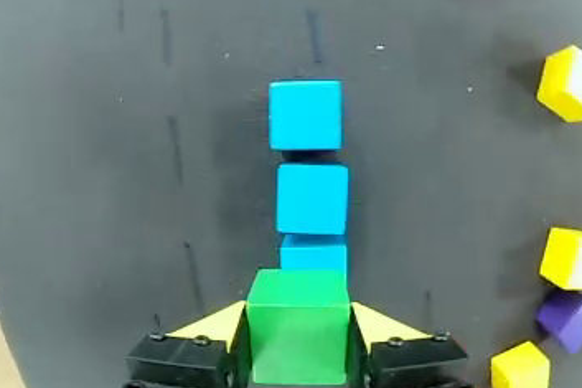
Using screen coordinates where y increases downward, is the dy needed to move a cursor from the blue cube near column 302, row 106 to the yellow cube near column 521, row 367 negative or positive?
A. negative B. positive
=> B. positive
To pass between the green cube near column 299, row 309 and the purple cube near column 569, row 316 without going around either, which side of the purple cube near column 569, row 316 should the fingers skim past, left or right?
A. left B. right
=> A. left
Does reaching the green cube near column 299, row 309 with the camera take a longer move than reaching the purple cube near column 569, row 316?
A. no B. yes
=> A. no
If a tape measure were stretched from the green cube near column 299, row 309 to the purple cube near column 569, row 316, which way would it unroll in the image, right or left?
A. left B. right
=> B. right
If the two objects were actually the same size, which would look smaller in the image, the purple cube near column 569, row 316 or the green cube near column 299, row 309?
A. the purple cube B. the green cube
=> A. the purple cube
If the photo is cropped starting at the upper edge, would the green cube near column 299, row 309 be removed before the blue cube near column 302, row 106?
A. yes B. no
=> B. no
